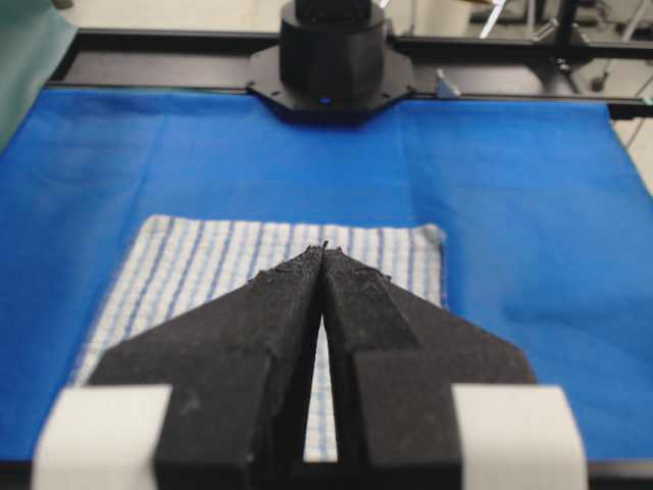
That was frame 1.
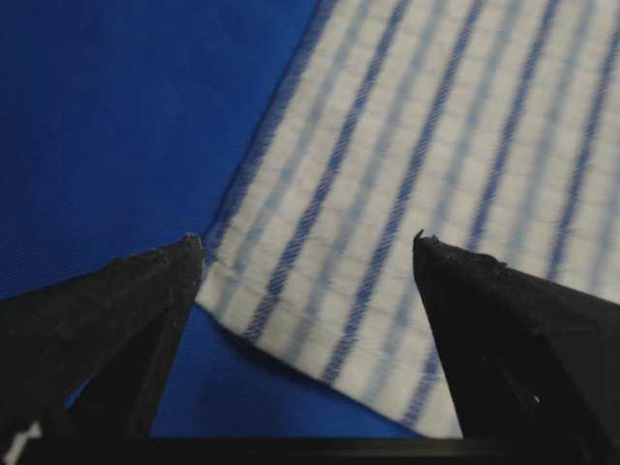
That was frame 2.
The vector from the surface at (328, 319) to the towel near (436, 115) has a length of 3.3 in.
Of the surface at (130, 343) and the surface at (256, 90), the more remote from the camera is the surface at (256, 90).
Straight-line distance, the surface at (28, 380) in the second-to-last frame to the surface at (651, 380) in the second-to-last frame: 3.4 in.
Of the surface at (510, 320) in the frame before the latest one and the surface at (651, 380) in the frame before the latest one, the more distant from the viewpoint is the surface at (510, 320) in the frame before the latest one.
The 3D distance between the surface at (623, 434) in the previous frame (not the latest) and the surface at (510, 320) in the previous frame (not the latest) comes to 1.5 in.
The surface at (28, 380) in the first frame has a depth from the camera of 3.6 in.
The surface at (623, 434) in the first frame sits 3.5 in from the camera.
